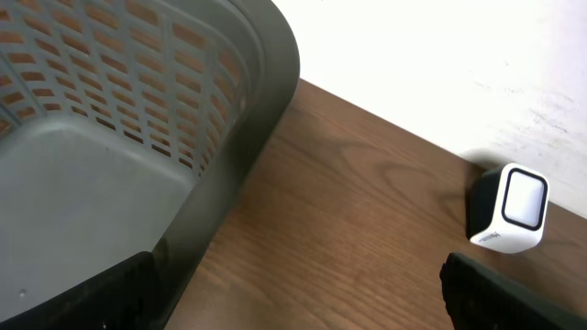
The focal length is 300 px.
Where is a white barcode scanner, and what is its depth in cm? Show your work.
Location: (508, 193)
Edge pixels: (501, 251), (513, 163)
Apparent size = √((513 − 501)² + (251 − 163)²) = 89 px
Actual size ≈ 14.2 cm
Distance from the camera = focal length × actual size / apparent size = 300 × 14.2 / 89 = 47.9 cm
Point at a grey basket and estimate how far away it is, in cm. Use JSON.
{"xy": [139, 79], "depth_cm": 25.6}
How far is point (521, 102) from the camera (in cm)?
41.8
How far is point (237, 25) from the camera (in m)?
0.168
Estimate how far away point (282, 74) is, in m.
0.155
